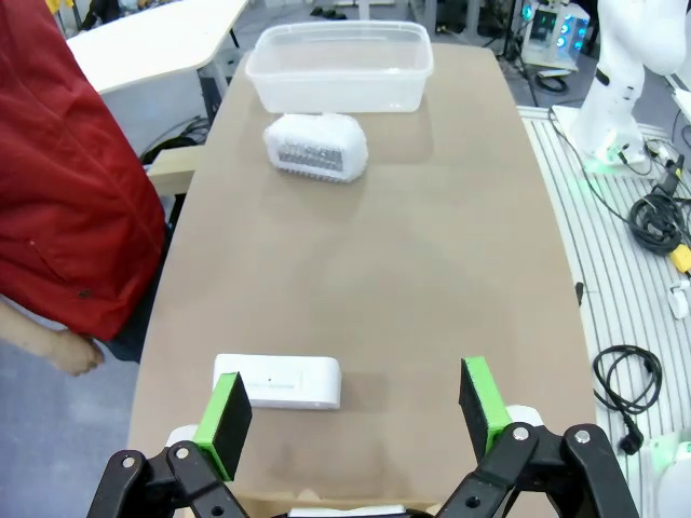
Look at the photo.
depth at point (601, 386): 0.538 m
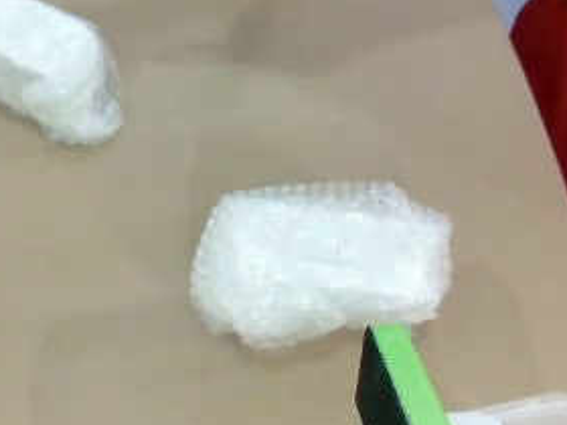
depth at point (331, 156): 0.535 m
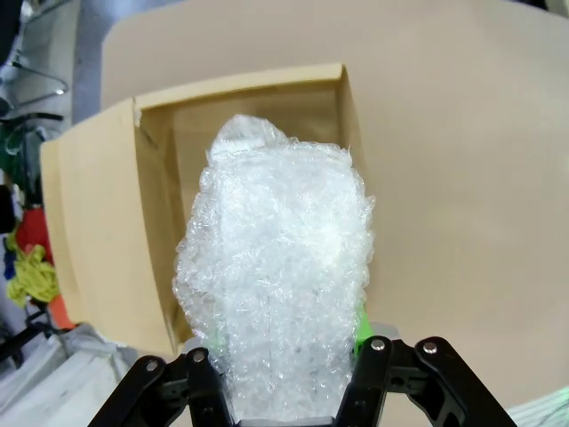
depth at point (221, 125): 0.331 m
